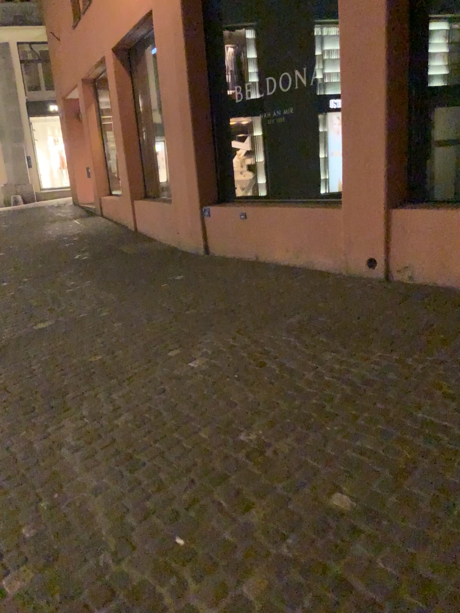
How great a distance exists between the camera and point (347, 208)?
490 cm

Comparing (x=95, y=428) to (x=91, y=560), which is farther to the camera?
(x=95, y=428)

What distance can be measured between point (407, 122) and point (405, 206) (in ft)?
2.40

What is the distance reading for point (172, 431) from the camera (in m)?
2.56

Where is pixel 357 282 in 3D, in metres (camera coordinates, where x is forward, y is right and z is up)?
(4.60, 1.15, 0.15)

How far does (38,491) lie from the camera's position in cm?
224

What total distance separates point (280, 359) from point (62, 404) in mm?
1347

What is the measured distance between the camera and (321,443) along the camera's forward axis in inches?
90.0

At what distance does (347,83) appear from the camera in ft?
15.0

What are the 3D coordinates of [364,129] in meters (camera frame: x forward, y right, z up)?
(4.58, 1.21, 1.53)

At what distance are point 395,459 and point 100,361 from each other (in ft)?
7.24

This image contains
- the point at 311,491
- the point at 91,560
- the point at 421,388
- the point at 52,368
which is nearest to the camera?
the point at 91,560

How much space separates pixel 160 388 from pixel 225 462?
92 centimetres

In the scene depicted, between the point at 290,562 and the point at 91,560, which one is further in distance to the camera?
the point at 91,560

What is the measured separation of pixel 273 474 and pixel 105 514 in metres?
0.69

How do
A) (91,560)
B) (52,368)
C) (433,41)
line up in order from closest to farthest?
(91,560)
(52,368)
(433,41)

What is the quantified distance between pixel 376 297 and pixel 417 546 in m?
2.69

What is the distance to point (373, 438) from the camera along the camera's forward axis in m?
2.27

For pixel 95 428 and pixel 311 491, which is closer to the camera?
pixel 311 491

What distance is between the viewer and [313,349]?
10.8 ft

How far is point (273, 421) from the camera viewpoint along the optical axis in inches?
99.0

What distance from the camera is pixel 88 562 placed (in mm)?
1797

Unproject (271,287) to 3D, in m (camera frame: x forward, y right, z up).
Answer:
(4.79, 0.39, 0.12)
